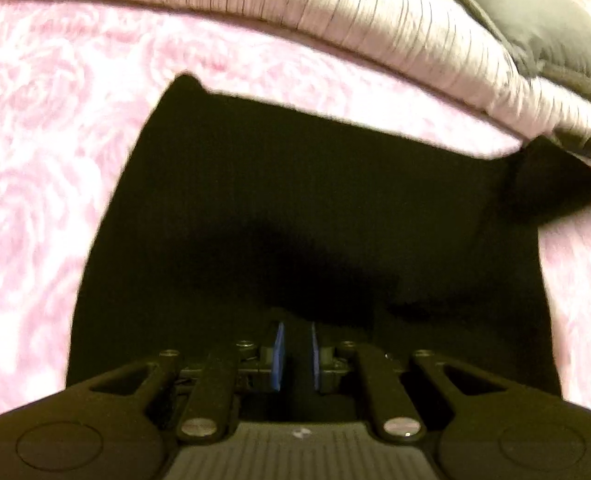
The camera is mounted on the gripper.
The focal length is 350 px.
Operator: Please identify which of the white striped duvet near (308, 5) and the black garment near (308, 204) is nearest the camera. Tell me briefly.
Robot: Closer: the black garment
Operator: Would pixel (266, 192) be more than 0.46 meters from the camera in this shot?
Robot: No.
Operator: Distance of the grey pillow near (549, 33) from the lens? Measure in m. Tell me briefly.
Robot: The depth is 0.346 meters.
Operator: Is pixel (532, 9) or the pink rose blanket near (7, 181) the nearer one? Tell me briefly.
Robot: The pink rose blanket near (7, 181) is closer.
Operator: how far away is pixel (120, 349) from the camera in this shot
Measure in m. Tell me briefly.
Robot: 0.173 meters.
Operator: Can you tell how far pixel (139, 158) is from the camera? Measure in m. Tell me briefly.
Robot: It's 0.225 meters away.
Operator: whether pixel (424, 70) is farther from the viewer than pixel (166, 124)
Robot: Yes.
